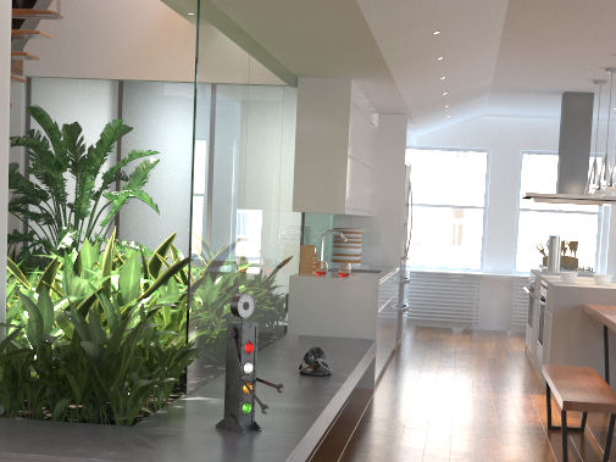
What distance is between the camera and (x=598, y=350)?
794 centimetres

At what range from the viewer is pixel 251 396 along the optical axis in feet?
14.4

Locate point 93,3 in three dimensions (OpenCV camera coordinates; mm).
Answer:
(-1701, -1801, 8839)

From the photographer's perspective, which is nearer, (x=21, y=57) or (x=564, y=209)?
(x=21, y=57)

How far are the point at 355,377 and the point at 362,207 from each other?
3136mm

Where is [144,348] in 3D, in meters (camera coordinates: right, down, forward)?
(-0.75, 0.54, 4.96)

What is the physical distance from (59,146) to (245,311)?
12.4 ft

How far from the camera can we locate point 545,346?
27.5ft

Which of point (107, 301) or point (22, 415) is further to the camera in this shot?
point (107, 301)

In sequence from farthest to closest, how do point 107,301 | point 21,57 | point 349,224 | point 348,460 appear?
point 349,224 → point 21,57 → point 348,460 → point 107,301

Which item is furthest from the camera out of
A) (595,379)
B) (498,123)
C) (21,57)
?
(498,123)

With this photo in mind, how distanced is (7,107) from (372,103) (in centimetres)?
527

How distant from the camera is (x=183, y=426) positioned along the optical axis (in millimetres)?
4422

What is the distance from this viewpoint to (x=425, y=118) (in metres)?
11.2

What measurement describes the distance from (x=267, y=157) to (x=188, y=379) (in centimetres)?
220

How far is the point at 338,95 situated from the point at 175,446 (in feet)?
14.5

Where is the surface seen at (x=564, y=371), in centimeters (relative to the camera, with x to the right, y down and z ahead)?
(157, 86, 653)

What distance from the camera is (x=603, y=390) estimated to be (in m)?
5.79

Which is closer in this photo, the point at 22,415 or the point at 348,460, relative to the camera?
the point at 22,415

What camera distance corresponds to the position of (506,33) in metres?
7.27

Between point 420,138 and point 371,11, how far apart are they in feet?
24.9

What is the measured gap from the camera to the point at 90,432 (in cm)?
423

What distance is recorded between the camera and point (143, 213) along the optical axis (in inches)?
350
